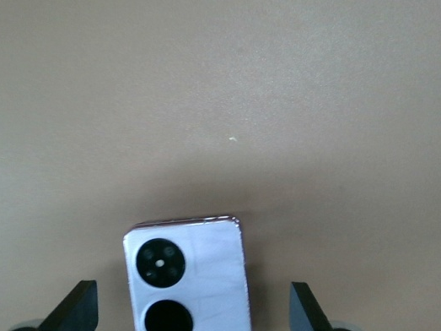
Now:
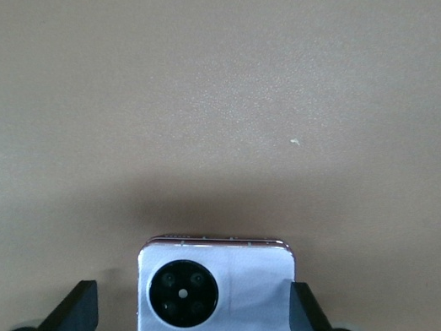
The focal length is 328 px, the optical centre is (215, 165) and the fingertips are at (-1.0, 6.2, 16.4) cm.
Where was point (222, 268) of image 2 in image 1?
[186, 241]
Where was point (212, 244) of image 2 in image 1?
[177, 224]
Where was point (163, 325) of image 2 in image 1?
[149, 288]
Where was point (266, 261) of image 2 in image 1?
[218, 232]
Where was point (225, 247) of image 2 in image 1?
[186, 226]
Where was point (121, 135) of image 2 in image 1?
[101, 150]
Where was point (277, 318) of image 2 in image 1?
[232, 273]
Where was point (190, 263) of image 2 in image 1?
[161, 240]
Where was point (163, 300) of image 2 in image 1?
[146, 269]
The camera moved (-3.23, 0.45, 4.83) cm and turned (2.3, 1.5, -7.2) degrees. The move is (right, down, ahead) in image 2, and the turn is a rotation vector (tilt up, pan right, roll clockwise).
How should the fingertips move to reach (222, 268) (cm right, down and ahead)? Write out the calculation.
Match in image 1: (186, 241)
Lens distortion: small
Corrected for the turn = (186, 241) rotated by (-2.3, -1.5, 7.2) degrees = (167, 250)
Parallax in x = 167 - 222 = -55 px
Pixels from centre = 167 - 215 = -48 px
Depth = (focal length · move right - pixels from centre · move ahead) / parallax = (328 · (-3.23) - (-48) · 4.83) / (-55) = (-1059.44 - (-231.84)) / (-55) = -827.6 / (-55) = 15.0 cm
Right of the camera = (x - centre x) · depth / focal length = (222 - 215) · 15.0 / 328 = 0.3 cm
Down from the camera = (y - centre y) · depth / focal length = (268 - 165) · 15.0 / 328 = 4.7 cm
Offset = (right, down, depth) - fingertips = (0.3, 4.7, 15.0) - (-1.0, 6.2, 16.4) = (1.3, -1.5, -1.4) cm
Between the fingers? maybe
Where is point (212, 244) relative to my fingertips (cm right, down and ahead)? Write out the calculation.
Match in image 1: (177, 224)
Lens distortion: small
Corrected for the turn = (177, 224) rotated by (-2.3, -1.5, 7.2) degrees = (160, 232)
Parallax in x = 160 - 212 = -52 px
Pixels from centre = 160 - 215 = -55 px
Depth = (focal length · move right - pixels from centre · move ahead) / parallax = (328 · (-3.23) - (-55) · 4.83) / (-52) = (-1059.44 - (-265.65)) / (-52) = -793.79 / (-52) = 15.3 cm
Right of the camera = (x - centre x) · depth / focal length = (212 - 215) · 15.3 / 328 = -0.1 cm
Down from the camera = (y - centre y) · depth / focal length = (244 - 165) · 15.3 / 328 = 3.7 cm
Offset = (right, down, depth) - fingertips = (-0.1, 3.7, 15.3) - (-1.0, 6.2, 16.4) = (0.9, -2.5, -1.1) cm
Between the fingers? no
